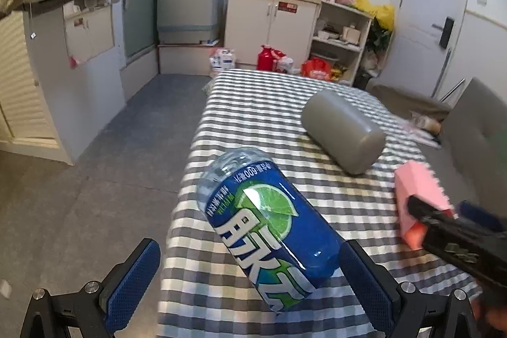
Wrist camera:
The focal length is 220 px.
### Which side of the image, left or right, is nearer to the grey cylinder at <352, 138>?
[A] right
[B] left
[A]

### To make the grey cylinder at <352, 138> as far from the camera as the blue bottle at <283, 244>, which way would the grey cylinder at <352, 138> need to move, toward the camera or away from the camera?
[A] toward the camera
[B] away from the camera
[A]

